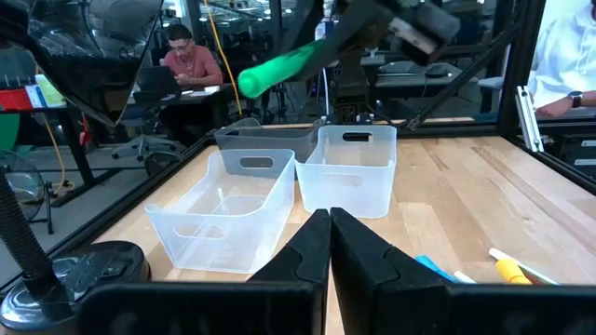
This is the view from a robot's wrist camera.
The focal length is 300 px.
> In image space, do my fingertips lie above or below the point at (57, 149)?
Below
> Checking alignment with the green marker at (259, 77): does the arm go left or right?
Left
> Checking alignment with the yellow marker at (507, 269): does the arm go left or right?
Right
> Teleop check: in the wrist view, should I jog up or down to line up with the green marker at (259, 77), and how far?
Up: 1.8 in
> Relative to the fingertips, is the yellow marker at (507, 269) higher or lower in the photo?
Lower
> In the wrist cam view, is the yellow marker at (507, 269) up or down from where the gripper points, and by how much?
Down: 5.3 in
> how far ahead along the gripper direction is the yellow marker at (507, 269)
5.7 in
